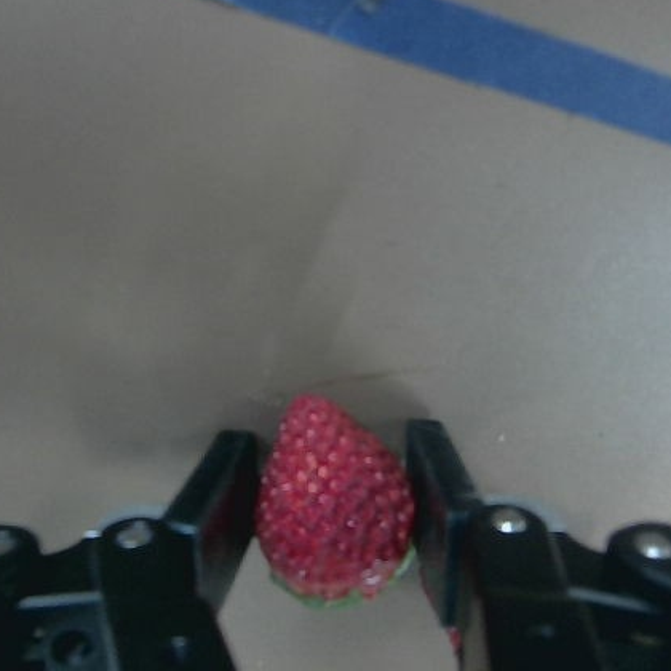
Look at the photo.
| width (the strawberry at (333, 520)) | 2.8 centimeters. |
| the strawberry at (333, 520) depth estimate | 13.0 centimeters. |
